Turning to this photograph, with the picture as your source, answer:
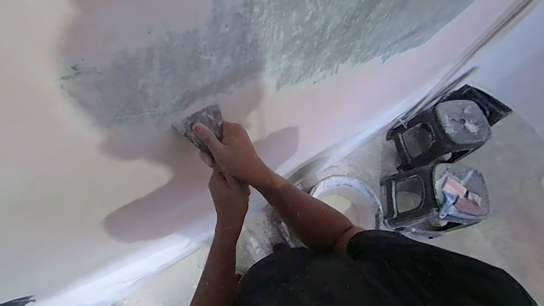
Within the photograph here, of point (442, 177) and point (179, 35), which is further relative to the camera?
point (442, 177)

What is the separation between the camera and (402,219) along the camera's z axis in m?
1.494

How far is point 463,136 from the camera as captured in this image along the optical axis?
1.382 meters

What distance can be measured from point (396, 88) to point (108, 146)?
152.6 centimetres

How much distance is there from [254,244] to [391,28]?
4.503ft

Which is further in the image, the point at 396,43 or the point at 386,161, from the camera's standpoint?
the point at 386,161

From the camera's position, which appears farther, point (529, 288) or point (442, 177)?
point (529, 288)

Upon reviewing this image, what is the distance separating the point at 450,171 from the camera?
4.149 ft

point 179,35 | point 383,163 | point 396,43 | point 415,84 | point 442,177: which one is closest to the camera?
point 179,35

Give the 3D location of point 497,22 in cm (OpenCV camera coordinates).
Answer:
(89.6, -52.0, 95.2)

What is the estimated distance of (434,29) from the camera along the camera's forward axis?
59.8 cm

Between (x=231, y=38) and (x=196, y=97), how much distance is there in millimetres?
96

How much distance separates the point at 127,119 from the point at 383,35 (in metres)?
0.487

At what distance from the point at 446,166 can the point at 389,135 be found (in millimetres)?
498

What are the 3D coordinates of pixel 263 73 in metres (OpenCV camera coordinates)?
(-0.012, -0.123, 0.370)

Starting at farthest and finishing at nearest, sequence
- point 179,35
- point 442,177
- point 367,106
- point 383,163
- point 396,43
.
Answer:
point 383,163
point 367,106
point 442,177
point 396,43
point 179,35

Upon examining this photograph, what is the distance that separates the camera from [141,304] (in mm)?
1395

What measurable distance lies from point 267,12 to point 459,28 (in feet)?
3.803

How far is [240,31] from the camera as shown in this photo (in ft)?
0.908

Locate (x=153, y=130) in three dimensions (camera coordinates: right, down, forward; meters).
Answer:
(-0.168, -0.031, 0.337)

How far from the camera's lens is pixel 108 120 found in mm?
279

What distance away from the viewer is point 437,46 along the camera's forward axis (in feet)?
3.785

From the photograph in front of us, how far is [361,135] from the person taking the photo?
1.671 meters
